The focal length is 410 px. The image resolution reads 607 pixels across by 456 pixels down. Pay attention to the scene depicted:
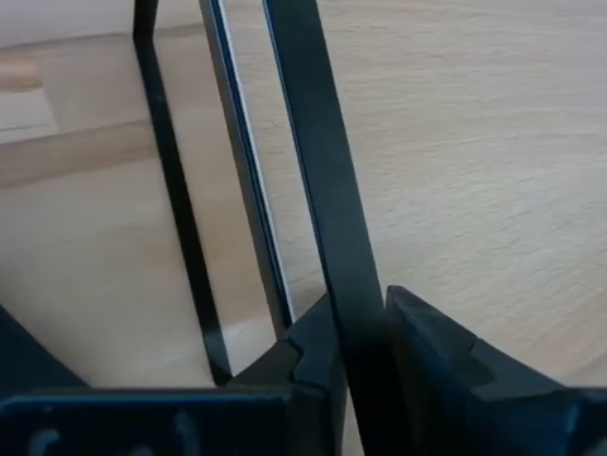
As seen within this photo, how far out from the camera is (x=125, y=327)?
0.217 meters

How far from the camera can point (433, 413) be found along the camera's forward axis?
69 millimetres

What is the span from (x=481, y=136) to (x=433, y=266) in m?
0.110

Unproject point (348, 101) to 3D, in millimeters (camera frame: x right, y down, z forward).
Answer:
(30, -83, 270)

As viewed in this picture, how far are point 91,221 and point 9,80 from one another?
7.5cm

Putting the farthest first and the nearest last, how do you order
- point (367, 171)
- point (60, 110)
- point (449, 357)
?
1. point (367, 171)
2. point (60, 110)
3. point (449, 357)

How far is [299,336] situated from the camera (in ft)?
0.245

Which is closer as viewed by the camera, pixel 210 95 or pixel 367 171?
pixel 210 95

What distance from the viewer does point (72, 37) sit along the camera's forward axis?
0.214 meters

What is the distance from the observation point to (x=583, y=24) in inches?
14.03

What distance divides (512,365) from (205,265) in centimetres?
19.0

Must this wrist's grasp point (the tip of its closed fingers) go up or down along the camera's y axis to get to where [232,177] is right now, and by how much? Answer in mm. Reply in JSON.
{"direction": "up", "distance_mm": 49}

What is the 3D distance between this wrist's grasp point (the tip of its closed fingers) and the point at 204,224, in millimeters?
145

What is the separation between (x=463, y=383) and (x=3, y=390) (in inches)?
7.63

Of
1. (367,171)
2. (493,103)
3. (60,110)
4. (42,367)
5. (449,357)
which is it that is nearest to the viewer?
(449,357)

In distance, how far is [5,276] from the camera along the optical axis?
0.659ft

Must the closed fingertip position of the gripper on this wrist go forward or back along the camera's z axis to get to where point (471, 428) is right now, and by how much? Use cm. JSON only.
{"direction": "back", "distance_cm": 5.3}

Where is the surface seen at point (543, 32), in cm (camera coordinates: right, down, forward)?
(20.6, -16.8, 33.7)

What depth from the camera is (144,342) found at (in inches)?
8.69

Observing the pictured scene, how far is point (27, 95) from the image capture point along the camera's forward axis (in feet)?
0.677

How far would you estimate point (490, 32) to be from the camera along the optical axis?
12.45 inches

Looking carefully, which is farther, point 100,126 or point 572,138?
point 572,138

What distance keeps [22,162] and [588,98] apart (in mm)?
431

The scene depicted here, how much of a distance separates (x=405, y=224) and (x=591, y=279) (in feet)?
0.660

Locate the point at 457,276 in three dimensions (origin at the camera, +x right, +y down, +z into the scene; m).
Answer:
(0.113, 0.036, 0.292)

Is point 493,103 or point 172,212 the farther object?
point 493,103

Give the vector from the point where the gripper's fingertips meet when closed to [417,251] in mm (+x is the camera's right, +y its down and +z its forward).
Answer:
(63, -4, 174)
